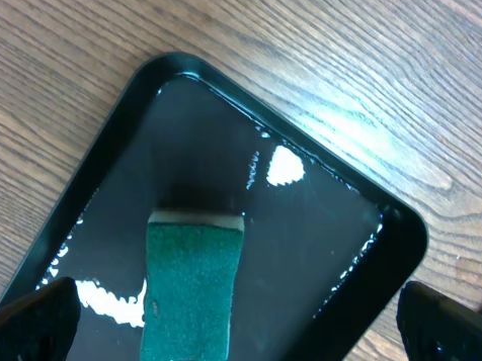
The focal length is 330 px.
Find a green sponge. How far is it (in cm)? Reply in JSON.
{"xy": [193, 243], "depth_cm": 18.6}
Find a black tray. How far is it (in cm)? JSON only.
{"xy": [195, 148], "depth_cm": 20.5}
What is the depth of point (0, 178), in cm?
20.2
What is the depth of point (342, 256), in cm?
22.7
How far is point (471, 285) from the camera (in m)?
0.243
